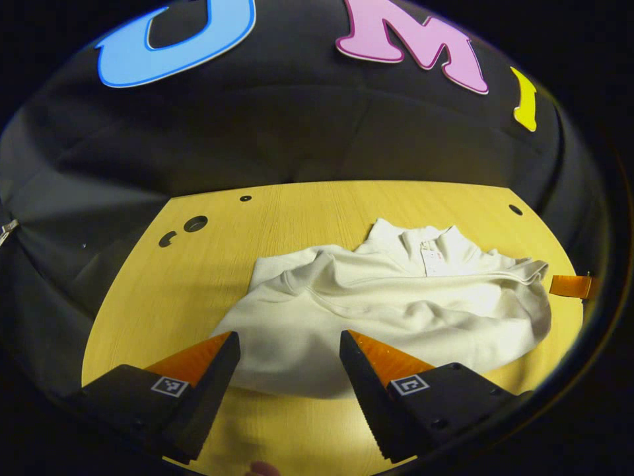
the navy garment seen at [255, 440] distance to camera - no navy garment in view
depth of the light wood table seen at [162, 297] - 23.3 centimeters
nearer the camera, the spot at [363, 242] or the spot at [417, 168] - the spot at [363, 242]
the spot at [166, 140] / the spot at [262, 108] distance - 18.6 centimeters
